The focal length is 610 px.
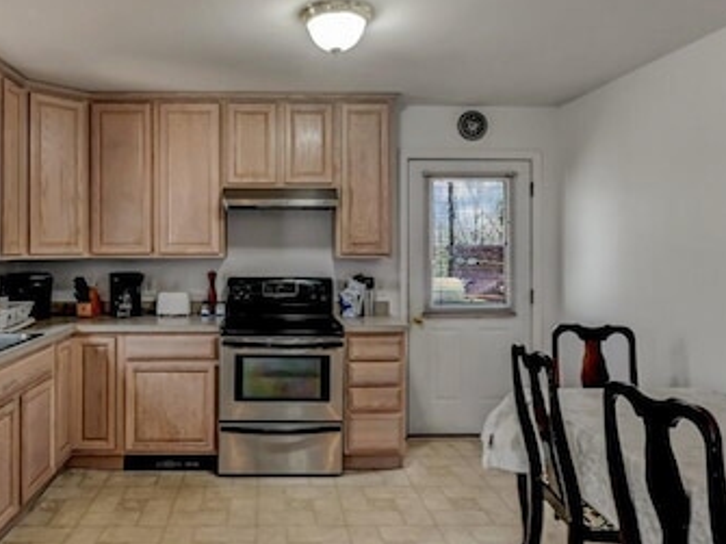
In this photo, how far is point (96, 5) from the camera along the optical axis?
235 centimetres

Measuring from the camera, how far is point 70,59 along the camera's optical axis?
3.05 meters

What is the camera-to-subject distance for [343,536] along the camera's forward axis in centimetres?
297

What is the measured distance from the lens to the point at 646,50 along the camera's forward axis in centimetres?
332

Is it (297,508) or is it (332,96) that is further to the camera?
(332,96)

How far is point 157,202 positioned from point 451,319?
7.32ft

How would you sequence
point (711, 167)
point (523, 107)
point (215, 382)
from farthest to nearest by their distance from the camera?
1. point (523, 107)
2. point (215, 382)
3. point (711, 167)

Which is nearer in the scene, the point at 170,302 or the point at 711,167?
the point at 711,167

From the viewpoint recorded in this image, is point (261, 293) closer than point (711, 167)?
No

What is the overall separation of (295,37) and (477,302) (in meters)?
2.48

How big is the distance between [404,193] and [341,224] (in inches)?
24.6

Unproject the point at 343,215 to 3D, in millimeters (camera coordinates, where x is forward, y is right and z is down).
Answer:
(4064, -151, -377)

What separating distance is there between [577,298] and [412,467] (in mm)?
1567

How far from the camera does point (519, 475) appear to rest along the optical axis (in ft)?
9.44

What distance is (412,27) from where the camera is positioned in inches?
111

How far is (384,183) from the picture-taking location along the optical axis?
4.09 metres

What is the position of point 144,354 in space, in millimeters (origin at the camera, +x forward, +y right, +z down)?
(3545, -1324, 494)

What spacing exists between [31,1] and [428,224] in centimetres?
296

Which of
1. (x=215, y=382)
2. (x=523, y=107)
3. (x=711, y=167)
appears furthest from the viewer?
(x=523, y=107)

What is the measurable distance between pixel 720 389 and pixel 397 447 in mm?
1694

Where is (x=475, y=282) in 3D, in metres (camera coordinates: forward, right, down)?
(4.62, 0.78, 0.07)

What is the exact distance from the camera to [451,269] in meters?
4.58

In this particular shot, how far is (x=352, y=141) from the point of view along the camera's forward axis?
405 cm
